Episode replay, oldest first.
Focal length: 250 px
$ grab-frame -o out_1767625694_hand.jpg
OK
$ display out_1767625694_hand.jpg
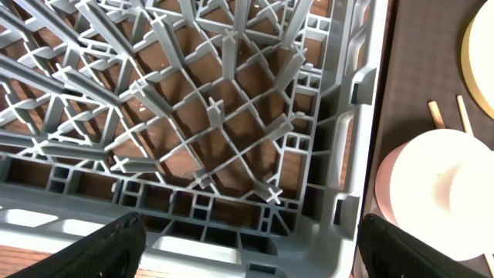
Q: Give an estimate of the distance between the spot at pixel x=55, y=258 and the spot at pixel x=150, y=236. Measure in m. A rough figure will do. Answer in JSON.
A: {"value_m": 0.14}
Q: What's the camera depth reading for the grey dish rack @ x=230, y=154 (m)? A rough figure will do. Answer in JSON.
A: {"value_m": 0.26}
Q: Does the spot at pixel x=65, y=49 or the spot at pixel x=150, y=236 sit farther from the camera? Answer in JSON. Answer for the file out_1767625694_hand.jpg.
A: {"value": "spot at pixel x=65, y=49"}
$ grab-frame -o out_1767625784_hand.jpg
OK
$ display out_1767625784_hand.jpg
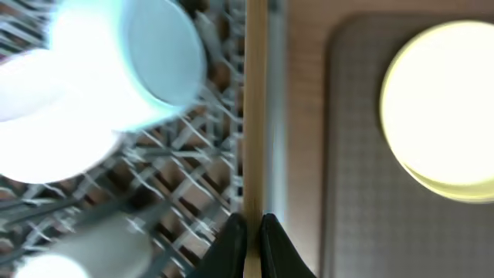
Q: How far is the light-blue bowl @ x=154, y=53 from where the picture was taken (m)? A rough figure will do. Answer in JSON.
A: {"value_m": 0.18}
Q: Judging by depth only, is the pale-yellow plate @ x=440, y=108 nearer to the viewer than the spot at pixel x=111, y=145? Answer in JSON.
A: {"value": false}
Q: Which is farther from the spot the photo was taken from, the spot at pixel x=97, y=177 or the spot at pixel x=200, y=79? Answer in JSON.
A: {"value": "spot at pixel x=97, y=177"}
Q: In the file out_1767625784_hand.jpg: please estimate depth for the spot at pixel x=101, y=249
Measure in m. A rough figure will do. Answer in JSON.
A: {"value_m": 0.19}
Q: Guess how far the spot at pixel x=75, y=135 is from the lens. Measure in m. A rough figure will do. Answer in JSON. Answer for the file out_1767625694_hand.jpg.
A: {"value_m": 0.24}
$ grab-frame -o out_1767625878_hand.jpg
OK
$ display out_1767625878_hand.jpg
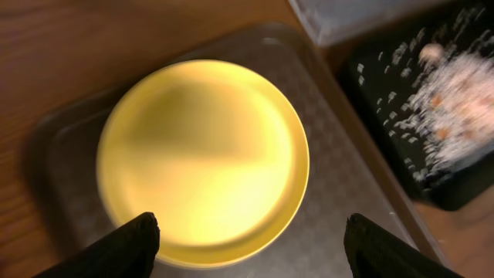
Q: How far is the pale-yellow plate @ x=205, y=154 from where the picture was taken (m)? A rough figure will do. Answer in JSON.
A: {"value_m": 0.24}
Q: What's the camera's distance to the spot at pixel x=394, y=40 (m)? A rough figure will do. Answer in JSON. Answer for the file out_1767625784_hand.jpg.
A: {"value_m": 0.28}
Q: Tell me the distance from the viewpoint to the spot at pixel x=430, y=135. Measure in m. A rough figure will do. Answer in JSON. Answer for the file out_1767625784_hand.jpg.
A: {"value_m": 0.27}
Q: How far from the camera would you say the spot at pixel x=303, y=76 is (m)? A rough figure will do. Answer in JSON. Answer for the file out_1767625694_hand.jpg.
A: {"value_m": 0.27}
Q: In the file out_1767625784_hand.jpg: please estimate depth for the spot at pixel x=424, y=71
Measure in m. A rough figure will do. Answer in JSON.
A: {"value_m": 0.28}
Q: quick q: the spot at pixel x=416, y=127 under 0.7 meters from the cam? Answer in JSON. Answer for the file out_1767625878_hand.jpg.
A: {"value": true}
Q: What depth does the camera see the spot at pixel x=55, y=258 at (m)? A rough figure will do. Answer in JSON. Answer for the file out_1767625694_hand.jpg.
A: {"value_m": 0.06}
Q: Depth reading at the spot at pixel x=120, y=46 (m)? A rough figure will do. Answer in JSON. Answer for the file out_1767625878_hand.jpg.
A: {"value_m": 0.26}
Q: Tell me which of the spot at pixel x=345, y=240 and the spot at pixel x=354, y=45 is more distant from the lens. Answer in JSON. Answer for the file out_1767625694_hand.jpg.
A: {"value": "spot at pixel x=354, y=45"}
